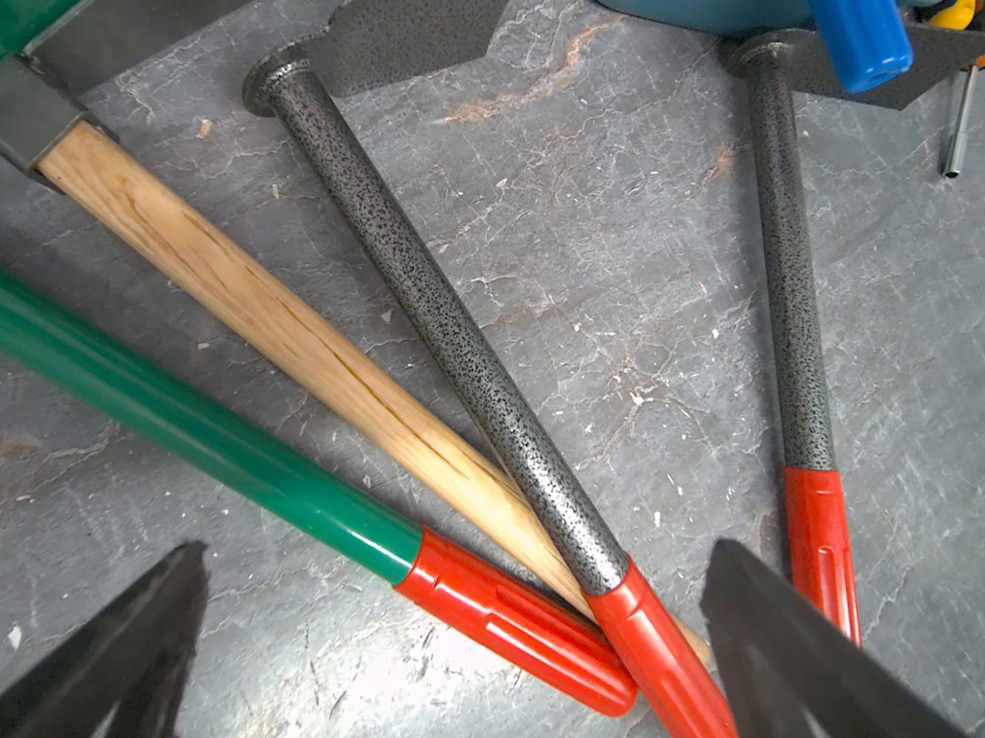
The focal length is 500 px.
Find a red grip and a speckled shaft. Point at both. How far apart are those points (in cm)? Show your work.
Red grip: at (454, 585), depth ~ 19.2 cm
Speckled shaft: at (305, 107), depth ~ 19.4 cm
Gap across the image ~ 18.2 cm
Depth gap = 19.4 - 19.2 = 0.2 cm
Straight-line distance = sqrt(gap across the image**2 + depth gap**2) = sqrt(18.2**2 + 0.2**2) = 18.2 cm
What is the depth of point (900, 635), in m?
0.284
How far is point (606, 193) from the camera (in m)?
0.280
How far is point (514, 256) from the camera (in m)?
0.256
